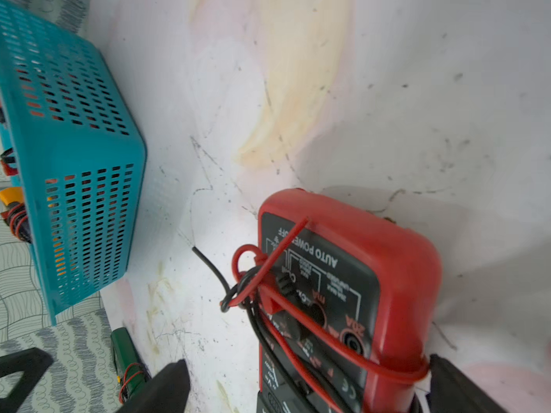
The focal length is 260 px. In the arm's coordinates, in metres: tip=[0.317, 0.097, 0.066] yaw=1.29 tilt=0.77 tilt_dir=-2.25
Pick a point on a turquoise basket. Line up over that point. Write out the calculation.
Turquoise basket: pixel (71, 134)
Where the gripper would land: (323, 359)
Gap right in the image ≈ -0.262 m
Gap up in the image ≈ 0.096 m
Image right, in the arm's axes = (cos(yaw), sin(yaw)) = (cos(1.29), sin(1.29)) = (0.277, 0.961)
Image up, in the arm's axes = (-sin(yaw), cos(yaw)) = (-0.961, 0.277)
Move = gap right * image right + gap up * image up = -0.262 * (0.277, 0.961) + 0.096 * (-0.961, 0.277) = (-0.165, -0.225) m
Goal = tip + move = (0.317, 0.097) + (-0.165, -0.225) = (0.152, -0.128) m
Distance to move = sqrt((-0.165)^2 + (-0.225)^2) = 0.279 m
Lined up before moving (within 0.02 m)? 0.279 >= 0.02, so no
